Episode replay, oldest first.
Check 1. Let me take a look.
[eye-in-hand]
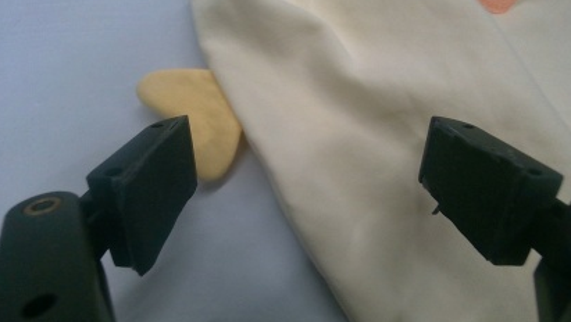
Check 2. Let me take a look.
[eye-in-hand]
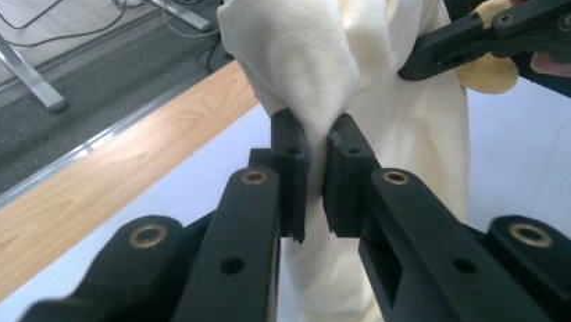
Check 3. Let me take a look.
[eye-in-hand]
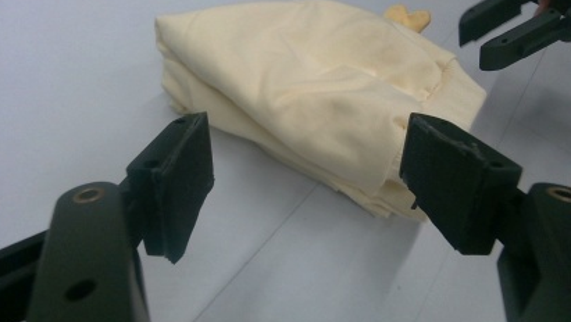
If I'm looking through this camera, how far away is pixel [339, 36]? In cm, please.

about 20.0 cm

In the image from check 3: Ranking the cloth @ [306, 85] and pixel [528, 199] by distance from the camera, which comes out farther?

the cloth @ [306, 85]

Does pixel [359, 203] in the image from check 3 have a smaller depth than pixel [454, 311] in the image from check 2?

no

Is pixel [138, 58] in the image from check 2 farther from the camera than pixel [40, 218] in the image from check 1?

yes

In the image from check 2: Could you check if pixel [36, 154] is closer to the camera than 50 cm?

no

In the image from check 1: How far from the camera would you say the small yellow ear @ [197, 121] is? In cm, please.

about 10.7 cm

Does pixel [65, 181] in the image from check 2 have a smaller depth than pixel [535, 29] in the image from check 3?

no

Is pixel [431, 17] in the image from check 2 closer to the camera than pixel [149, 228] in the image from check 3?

no

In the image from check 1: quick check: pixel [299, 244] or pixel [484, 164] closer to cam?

pixel [484, 164]

